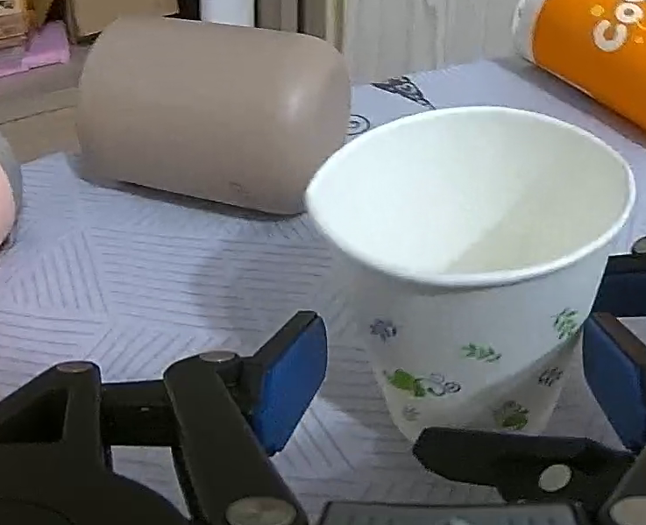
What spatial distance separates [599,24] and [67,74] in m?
0.49

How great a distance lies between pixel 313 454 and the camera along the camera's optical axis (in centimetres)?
19.3

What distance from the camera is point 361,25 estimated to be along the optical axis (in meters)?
0.59

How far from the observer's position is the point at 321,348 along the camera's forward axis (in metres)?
0.14

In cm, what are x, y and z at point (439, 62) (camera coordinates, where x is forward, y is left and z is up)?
(65.2, -11.9, 20.8)

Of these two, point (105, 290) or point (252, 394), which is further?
point (105, 290)

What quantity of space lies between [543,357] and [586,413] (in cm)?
7.2

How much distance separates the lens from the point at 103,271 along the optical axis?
0.26m

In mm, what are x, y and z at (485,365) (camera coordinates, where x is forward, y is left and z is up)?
(140, -35, -23)

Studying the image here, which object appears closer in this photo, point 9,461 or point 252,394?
point 9,461

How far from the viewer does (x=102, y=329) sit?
232 millimetres

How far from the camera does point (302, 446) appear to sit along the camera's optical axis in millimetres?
196

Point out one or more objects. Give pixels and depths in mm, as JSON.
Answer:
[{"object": "taupe tumbler", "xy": [213, 127], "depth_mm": 250}, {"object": "patterned tablecloth", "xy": [134, 272], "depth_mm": 255}, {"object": "white paper cup", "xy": [485, 237], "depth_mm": 176}, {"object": "orange paper cup", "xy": [616, 48], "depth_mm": 331}]

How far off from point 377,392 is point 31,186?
0.653ft

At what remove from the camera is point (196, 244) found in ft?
0.89

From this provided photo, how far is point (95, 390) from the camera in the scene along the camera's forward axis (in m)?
0.09

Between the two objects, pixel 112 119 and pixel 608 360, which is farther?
pixel 112 119

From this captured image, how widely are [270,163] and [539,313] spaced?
0.15 meters
